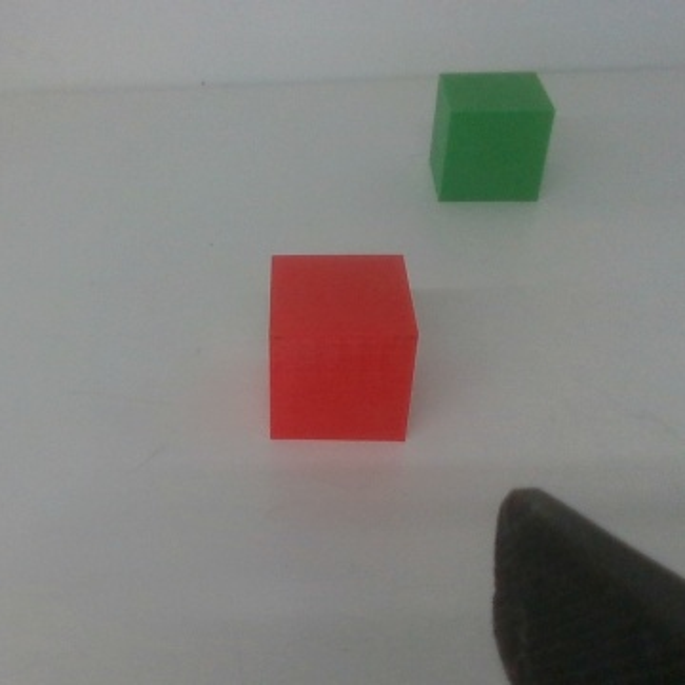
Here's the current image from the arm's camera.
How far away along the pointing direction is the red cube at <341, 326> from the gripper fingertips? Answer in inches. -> 6.8 inches.
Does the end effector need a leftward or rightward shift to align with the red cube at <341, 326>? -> Right.
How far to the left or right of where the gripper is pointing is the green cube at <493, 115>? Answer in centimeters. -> 13.4 centimeters right.
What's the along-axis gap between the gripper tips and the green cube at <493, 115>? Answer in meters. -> 0.333 meters.
